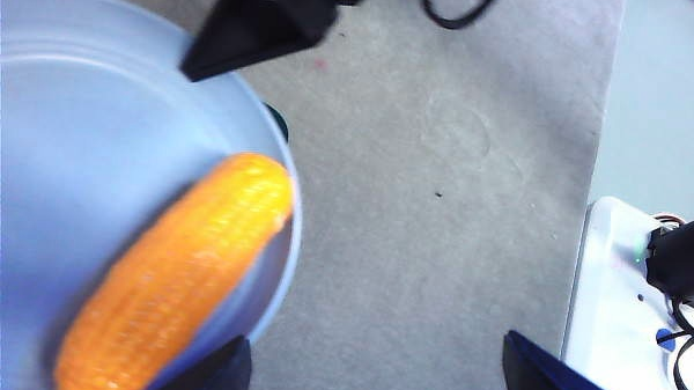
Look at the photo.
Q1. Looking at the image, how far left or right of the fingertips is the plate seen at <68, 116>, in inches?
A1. Should be 6.3 in to the left.

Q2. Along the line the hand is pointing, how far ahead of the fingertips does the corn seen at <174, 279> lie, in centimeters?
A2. About 10.6 cm, forward only.

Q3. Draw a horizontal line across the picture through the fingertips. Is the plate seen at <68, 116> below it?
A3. No.

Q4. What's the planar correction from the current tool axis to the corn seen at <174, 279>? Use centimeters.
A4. It's 9.3 cm to the left and 3.6 cm down in the gripper's frame.

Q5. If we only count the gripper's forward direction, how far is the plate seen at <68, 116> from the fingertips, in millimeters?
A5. 168 mm.

